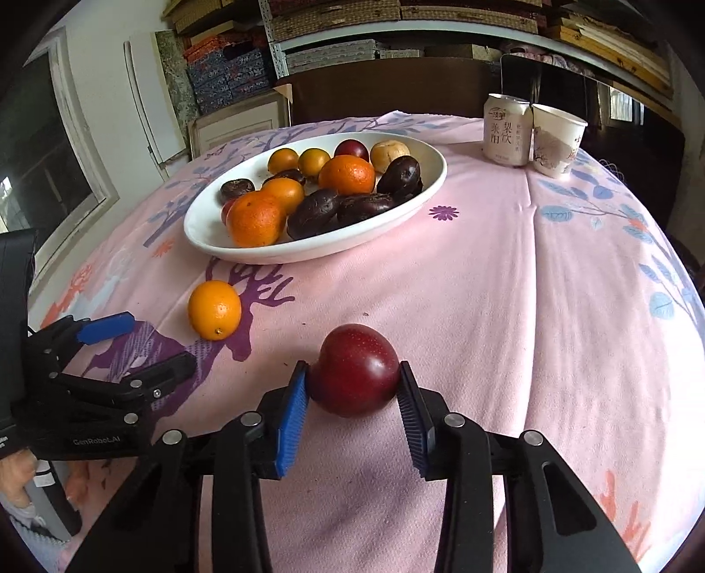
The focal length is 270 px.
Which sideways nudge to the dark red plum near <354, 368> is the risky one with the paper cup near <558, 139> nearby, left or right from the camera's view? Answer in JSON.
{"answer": "right"}
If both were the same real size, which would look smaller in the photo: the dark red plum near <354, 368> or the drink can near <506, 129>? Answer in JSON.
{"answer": "the drink can"}
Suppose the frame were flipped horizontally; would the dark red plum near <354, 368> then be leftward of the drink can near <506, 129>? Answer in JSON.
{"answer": "no"}
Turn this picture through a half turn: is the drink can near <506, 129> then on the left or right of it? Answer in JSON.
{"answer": "left"}
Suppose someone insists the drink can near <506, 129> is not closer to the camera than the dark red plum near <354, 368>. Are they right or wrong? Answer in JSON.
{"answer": "right"}
